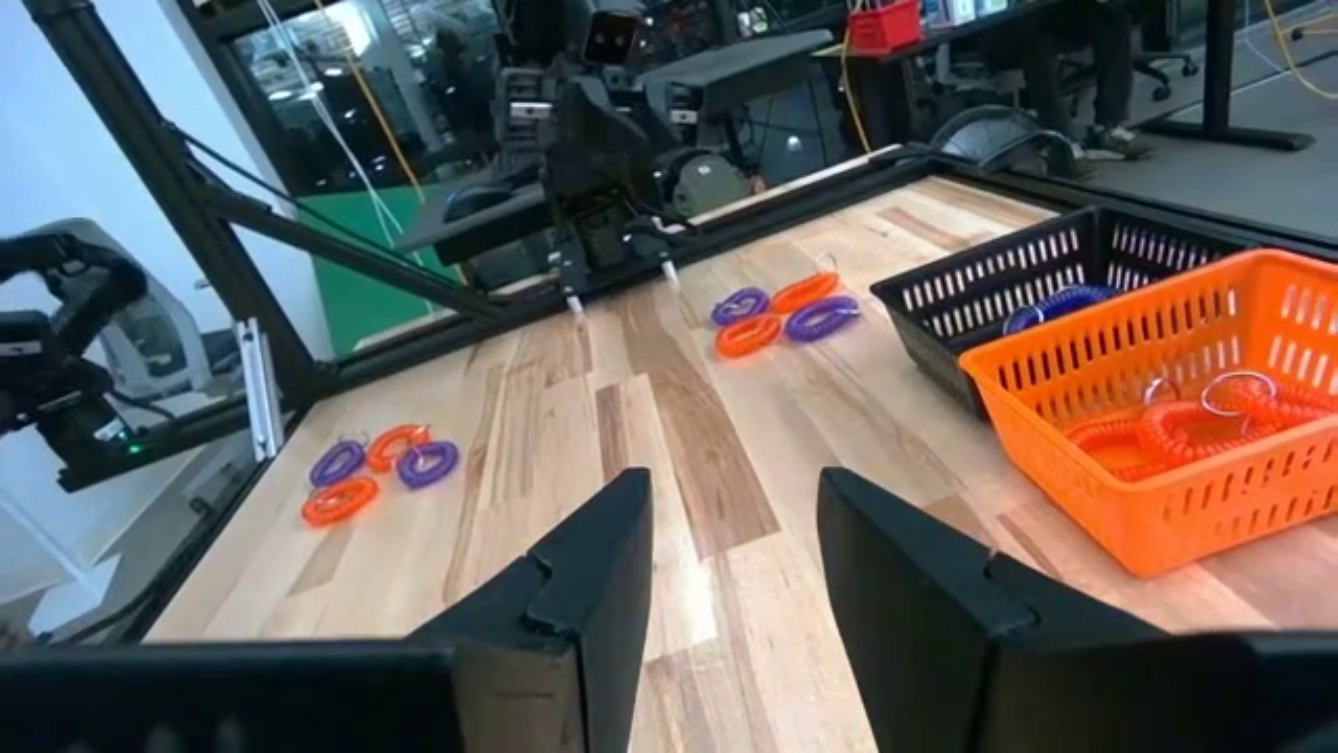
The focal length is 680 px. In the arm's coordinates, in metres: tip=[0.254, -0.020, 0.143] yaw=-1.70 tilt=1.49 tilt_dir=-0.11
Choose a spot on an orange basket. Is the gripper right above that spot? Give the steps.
Orange basket: pixel (1242, 314)
Going straight down, the gripper lands: below the image
Error right in the image ≈ 0.225 m
Error up in the image ≈ 0.206 m
Image right, in the arm's axes = (cos(yaw), sin(yaw)) = (cos(-1.70), sin(-1.70)) = (-0.129, -0.992)
Image up, in the arm's axes = (-sin(yaw), cos(yaw)) = (0.992, -0.129)
Move = error right * image right + error up * image up = 0.225 * (-0.129, -0.992) + 0.206 * (0.992, -0.129) = (0.175, -0.250) m
Goal = tip + move = (0.254, -0.020) + (0.175, -0.250) = (0.429, -0.270) m
Distance to move = sqrt(0.175^2 + (-0.250)^2) = 0.305 m
Lined up (within 0.02 m)? 0.305 >= 0.02, so no
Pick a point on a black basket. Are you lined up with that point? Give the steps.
Black basket: pixel (1098, 247)
Going straight down, the gripper lands: below the image
Error right in the image ≈ 0.222 m
Error up in the image ≈ 0.319 m
Image right, in the arm's axes = (cos(yaw), sin(yaw)) = (cos(-1.70), sin(-1.70)) = (-0.129, -0.992)
Image up, in the arm's axes = (-sin(yaw), cos(yaw)) = (0.992, -0.129)
Move = error right * image right + error up * image up = 0.222 * (-0.129, -0.992) + 0.319 * (0.992, -0.129) = (0.288, -0.261) m
Goal = tip + move = (0.254, -0.020) + (0.288, -0.261) = (0.542, -0.281) m
Distance to move = sqrt(0.288^2 + (-0.261)^2) = 0.389 m
Lined up (within 0.02 m)? 0.389 >= 0.02, so no
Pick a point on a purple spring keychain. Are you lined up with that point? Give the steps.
Purple spring keychain: pixel (828, 312)
Going straight down, the gripper lands: below the image
Error right in the image ≈ 0.062 m
Error up in the image ≈ 0.401 m
Image right, in the arm's axes = (cos(yaw), sin(yaw)) = (cos(-1.70), sin(-1.70)) = (-0.129, -0.992)
Image up, in the arm's axes = (-sin(yaw), cos(yaw)) = (0.992, -0.129)
Move = error right * image right + error up * image up = 0.062 * (-0.129, -0.992) + 0.401 * (0.992, -0.129) = (0.390, -0.113) m
Goal = tip + move = (0.254, -0.020) + (0.390, -0.113) = (0.644, -0.133) m
Distance to move = sqrt(0.390^2 + (-0.113)^2) = 0.406 m
Lined up (within 0.02 m)? 0.406 >= 0.02, so no
